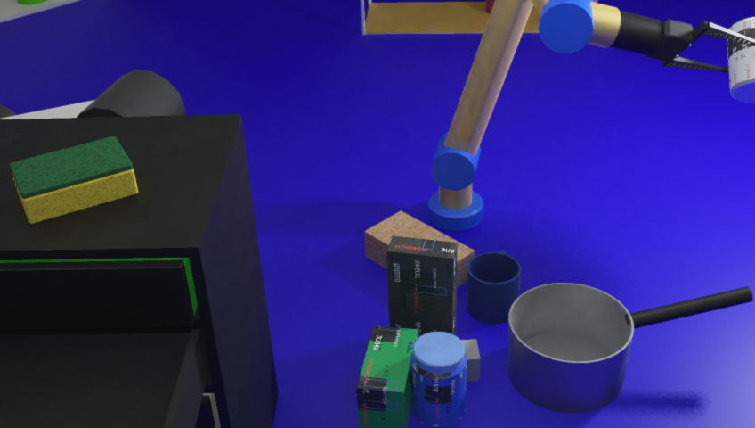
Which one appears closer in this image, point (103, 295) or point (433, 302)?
point (103, 295)

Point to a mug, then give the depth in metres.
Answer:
(492, 295), 1.359 metres

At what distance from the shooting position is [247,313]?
1.06m

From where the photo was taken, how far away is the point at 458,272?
1.45 meters

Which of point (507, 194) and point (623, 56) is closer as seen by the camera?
point (507, 194)

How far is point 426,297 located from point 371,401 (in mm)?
179

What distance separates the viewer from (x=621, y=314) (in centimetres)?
127.5

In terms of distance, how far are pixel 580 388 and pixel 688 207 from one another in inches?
22.88

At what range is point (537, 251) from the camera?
60.81 inches

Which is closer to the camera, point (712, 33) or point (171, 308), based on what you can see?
point (171, 308)

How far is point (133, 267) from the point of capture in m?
0.82

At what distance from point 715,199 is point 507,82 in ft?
2.01

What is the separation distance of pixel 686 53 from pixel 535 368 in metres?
1.28

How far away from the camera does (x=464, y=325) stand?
1.39 meters

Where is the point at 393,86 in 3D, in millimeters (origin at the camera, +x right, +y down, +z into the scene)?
(36, -298, 2106)

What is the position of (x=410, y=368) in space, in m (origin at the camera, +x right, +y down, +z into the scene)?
(0.044, 0.205, 1.198)

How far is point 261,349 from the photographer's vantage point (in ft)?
3.76

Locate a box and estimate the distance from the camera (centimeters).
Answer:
[422, 284], 127.3 centimeters

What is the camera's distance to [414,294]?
4.218 feet
